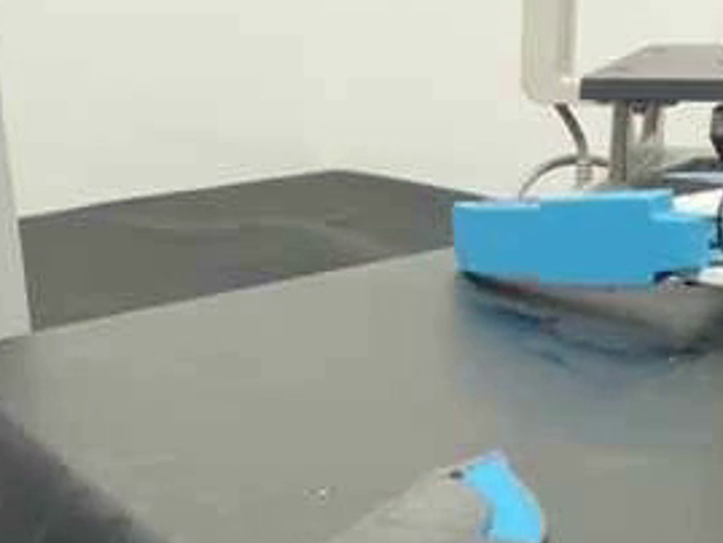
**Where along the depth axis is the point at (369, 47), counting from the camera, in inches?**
Around 55.6 inches

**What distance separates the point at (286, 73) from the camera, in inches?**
Around 57.9 inches

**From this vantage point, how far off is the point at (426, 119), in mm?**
Around 1373 millimetres

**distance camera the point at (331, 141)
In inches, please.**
Around 58.5 inches

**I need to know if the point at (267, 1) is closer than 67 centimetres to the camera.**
No

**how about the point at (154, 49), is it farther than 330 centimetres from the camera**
No

